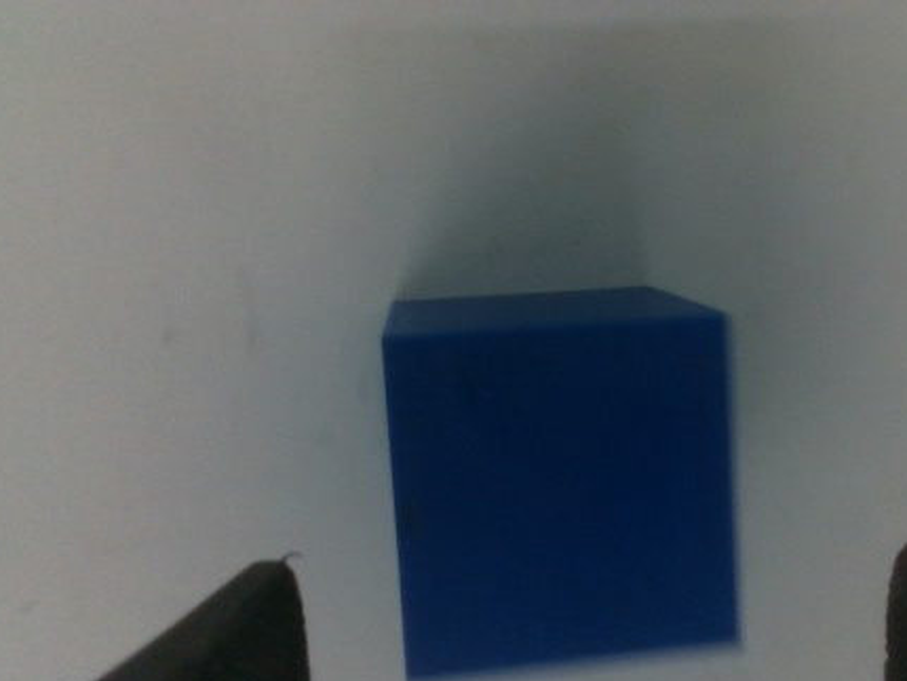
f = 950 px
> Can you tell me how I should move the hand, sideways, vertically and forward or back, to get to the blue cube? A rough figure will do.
left 0 cm / up 1 cm / forward 2 cm
